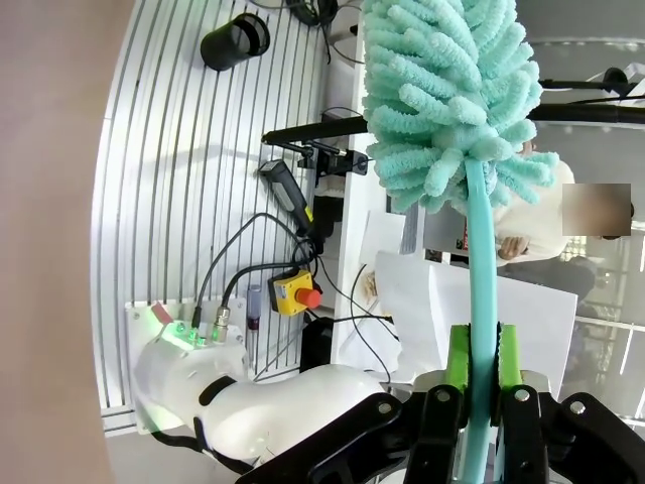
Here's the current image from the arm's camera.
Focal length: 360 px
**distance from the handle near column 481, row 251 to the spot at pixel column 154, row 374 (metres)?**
Approx. 0.426 metres.

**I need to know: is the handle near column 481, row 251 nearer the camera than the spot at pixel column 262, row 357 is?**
Yep.

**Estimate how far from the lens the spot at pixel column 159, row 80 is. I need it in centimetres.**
Approx. 39.0 centimetres.

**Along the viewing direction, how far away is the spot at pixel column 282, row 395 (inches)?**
Approx. 13.1 inches.

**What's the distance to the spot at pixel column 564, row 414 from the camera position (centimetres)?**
Approx. 8.6 centimetres.

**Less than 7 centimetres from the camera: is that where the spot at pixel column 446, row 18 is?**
Nope.

